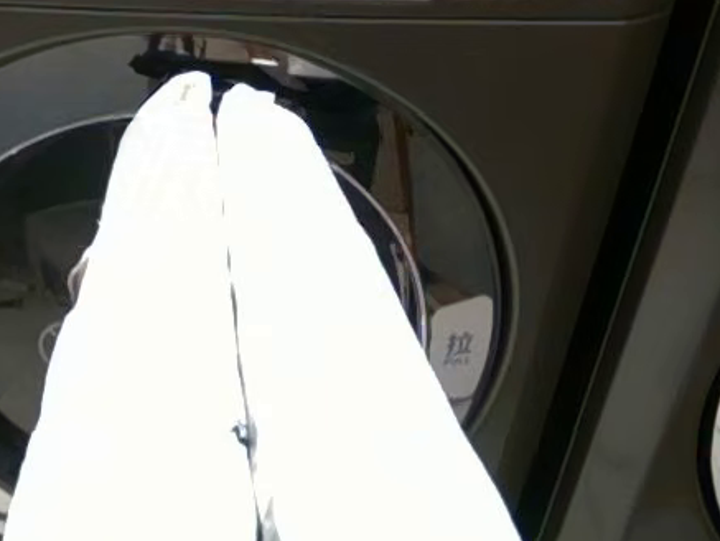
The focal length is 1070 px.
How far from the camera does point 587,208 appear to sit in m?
0.850

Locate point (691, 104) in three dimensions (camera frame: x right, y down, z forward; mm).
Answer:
(224, -118, 816)

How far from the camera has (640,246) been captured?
889mm

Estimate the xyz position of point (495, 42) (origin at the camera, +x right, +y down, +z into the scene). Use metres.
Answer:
(0.085, -0.152, 0.740)

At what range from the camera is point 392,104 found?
761mm

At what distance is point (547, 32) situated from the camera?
745 millimetres

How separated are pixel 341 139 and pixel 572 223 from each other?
0.195m

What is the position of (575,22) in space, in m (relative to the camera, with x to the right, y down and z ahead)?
(0.136, -0.163, 0.744)

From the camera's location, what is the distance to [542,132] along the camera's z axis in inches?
31.24

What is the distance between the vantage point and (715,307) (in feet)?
2.895

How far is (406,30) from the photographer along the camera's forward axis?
0.722m

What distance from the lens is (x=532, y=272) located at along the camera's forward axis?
0.871m

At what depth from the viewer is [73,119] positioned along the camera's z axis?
29.03 inches
